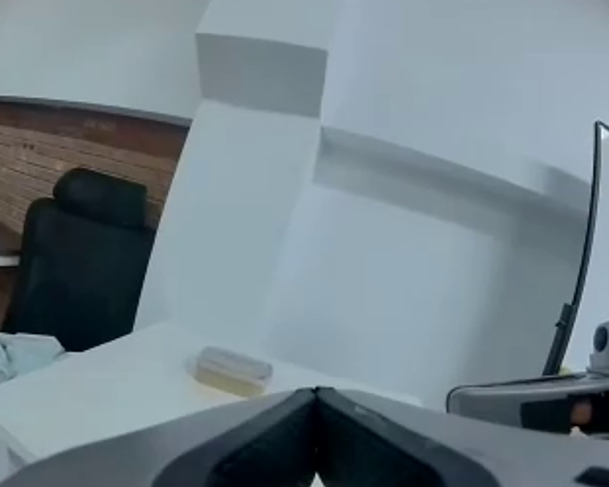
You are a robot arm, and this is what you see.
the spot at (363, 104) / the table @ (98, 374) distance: 968mm
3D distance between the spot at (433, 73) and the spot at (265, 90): 549mm
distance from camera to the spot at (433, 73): 847mm
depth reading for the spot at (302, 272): 1008mm
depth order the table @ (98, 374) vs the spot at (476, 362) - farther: the spot at (476, 362)
